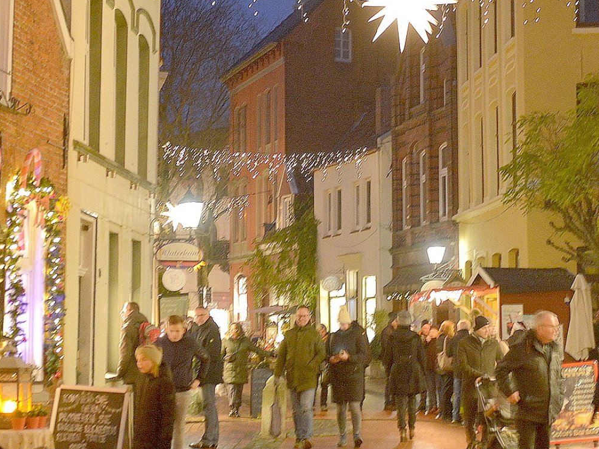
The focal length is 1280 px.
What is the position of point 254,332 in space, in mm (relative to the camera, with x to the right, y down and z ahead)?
(-1620, 3893, 46292)

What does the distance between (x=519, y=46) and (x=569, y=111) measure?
12.5 feet

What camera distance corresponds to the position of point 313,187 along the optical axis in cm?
5225

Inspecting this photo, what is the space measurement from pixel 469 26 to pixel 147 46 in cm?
1559

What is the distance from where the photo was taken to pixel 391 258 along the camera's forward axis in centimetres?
4321

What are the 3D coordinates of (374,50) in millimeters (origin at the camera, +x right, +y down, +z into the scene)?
(3210, -7479, 55084)

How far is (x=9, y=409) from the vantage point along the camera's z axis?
11.1 metres

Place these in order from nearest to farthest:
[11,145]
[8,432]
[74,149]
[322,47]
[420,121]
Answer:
[8,432], [11,145], [74,149], [420,121], [322,47]

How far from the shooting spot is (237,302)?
5822cm

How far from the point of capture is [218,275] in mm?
41620

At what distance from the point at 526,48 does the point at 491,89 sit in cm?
379

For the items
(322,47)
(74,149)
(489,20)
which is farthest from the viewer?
(322,47)

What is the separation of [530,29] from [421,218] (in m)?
11.7

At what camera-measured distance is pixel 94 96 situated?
18435 mm

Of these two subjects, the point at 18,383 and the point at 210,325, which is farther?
the point at 210,325

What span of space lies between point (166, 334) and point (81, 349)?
3249 millimetres

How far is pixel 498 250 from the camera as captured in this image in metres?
32.3

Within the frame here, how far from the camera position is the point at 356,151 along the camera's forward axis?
47.3m

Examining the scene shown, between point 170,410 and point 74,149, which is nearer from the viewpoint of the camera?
point 170,410

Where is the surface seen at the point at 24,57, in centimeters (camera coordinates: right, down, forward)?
(-302, -183, 1404)

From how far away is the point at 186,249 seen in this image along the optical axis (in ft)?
77.0

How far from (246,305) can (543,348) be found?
45552mm
